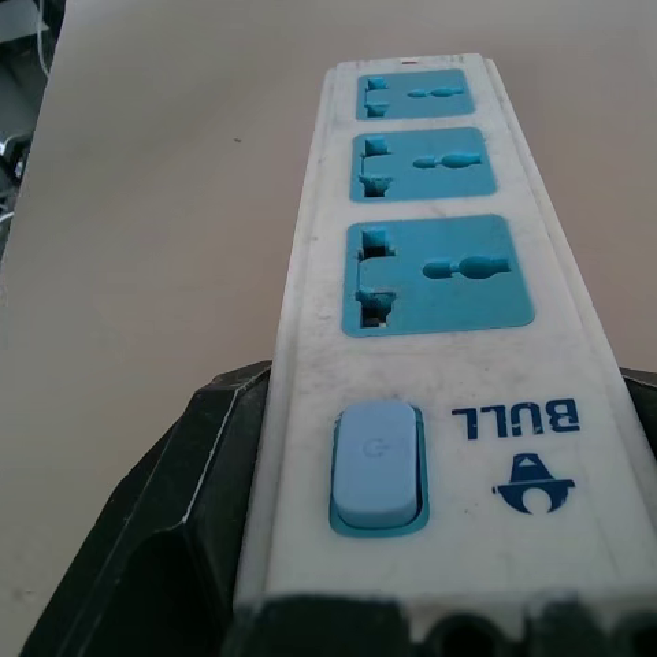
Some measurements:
The switch at <377, 496> measures 11 millimetres across.
